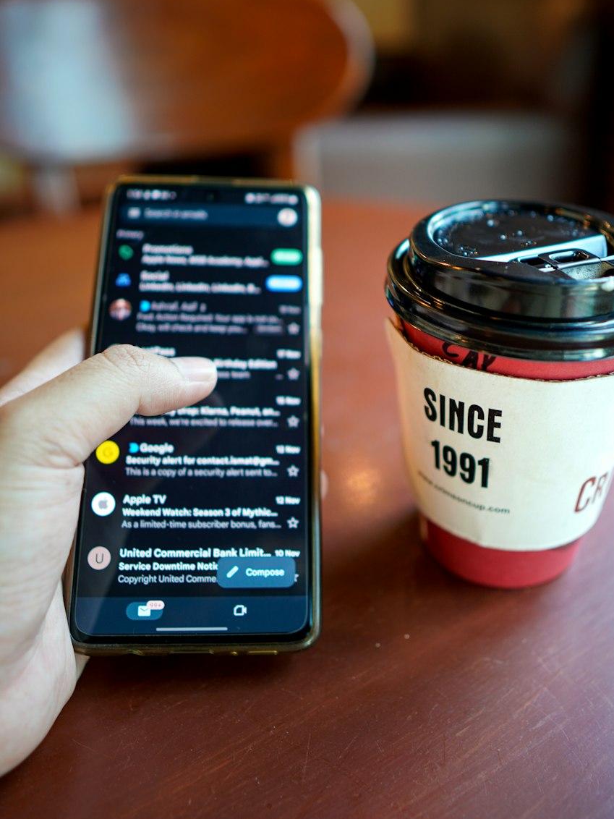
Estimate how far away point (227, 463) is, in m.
0.393
